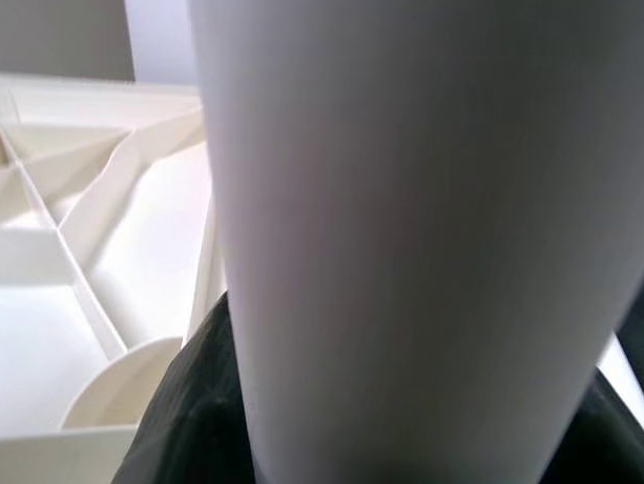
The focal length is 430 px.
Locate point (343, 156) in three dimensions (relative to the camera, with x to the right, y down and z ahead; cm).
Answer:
(0.2, -0.9, 4.3)

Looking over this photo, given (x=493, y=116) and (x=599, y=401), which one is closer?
(x=493, y=116)

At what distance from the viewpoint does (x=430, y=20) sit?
0.037m

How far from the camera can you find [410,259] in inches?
1.78

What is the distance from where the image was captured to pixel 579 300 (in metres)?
0.051

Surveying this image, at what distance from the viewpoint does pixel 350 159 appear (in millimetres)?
43

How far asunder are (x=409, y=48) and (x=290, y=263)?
0.084 ft

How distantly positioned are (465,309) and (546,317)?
0.036 ft

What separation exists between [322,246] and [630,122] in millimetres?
33

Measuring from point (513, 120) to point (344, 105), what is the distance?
0.052ft

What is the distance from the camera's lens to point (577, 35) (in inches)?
1.46

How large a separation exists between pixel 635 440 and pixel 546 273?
0.103 ft

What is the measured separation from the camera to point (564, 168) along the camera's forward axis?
0.137 feet

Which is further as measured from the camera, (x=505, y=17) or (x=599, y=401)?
(x=599, y=401)

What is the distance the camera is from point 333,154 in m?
0.043

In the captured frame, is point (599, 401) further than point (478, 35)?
Yes

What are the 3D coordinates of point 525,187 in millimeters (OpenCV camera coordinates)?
(20, -5, 42)

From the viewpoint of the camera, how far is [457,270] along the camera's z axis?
0.045 metres

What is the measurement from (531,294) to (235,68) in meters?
0.041

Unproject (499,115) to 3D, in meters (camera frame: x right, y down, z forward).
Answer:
(0.016, -0.012, 0.039)

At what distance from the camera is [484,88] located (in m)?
0.038
